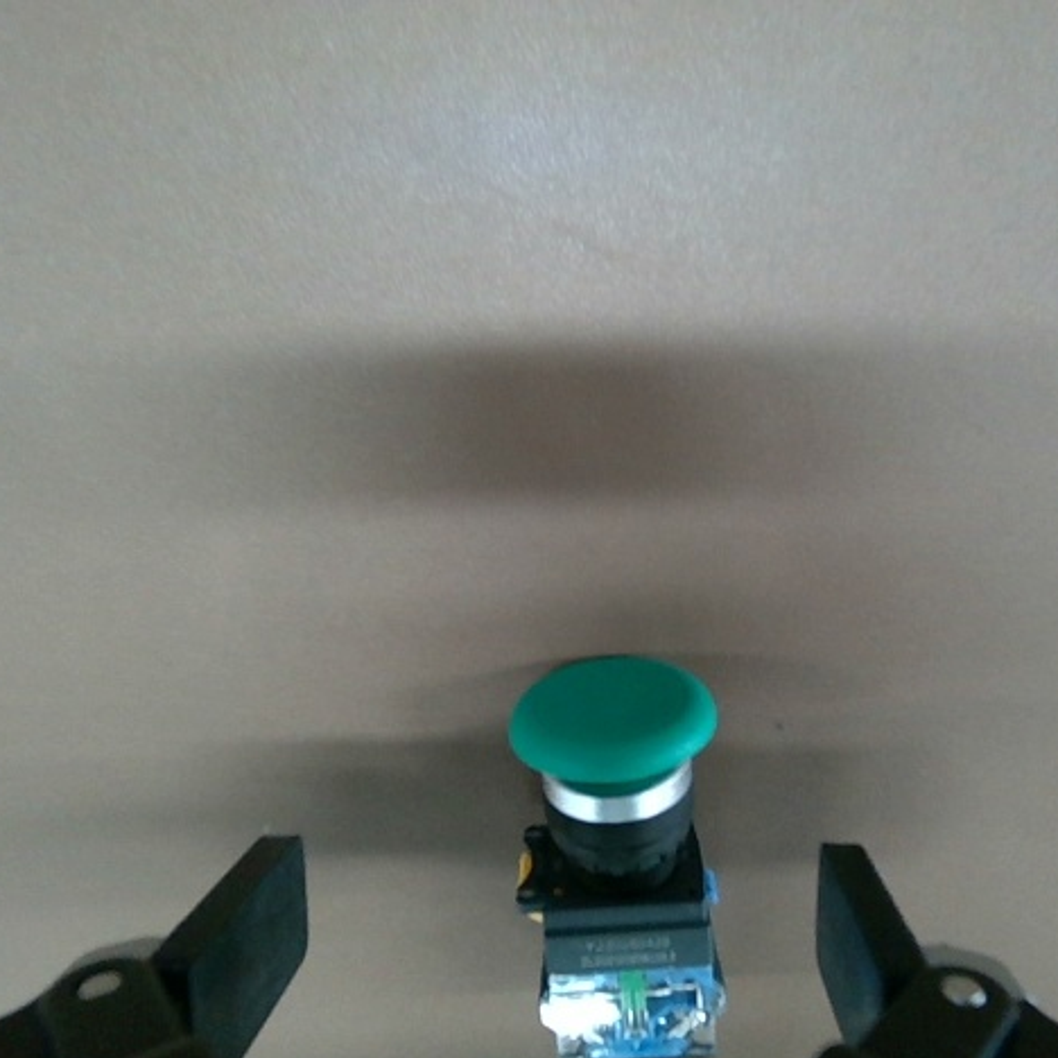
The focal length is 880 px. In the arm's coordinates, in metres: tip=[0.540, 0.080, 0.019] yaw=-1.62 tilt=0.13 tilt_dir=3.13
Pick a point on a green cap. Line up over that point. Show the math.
Green cap: at (613, 722)
Spot straight below the gripper: (569, 863)
Gap right in the picture ≈ 0.009 m
Gap up in the picture ≈ 0.027 m
Picture right, in the arm's axes = (cos(yaw), sin(yaw)) = (cos(-1.62), sin(-1.62)) = (-0.049, -0.999)
Picture up, in the arm's axes = (-sin(yaw), cos(yaw)) = (0.999, -0.049)
Move = gap right * picture right + gap up * picture up = 0.009 * (-0.049, -0.999) + 0.027 * (0.999, -0.049) = (0.027, -0.010) m
Target = tip + move = (0.540, 0.080) + (0.027, -0.010) = (0.567, 0.070) m
Distance to move = sqrt(0.027^2 + (-0.010)^2) = 0.029 m
Lined up before moving (within 0.02 m)? 0.029 >= 0.02, so no
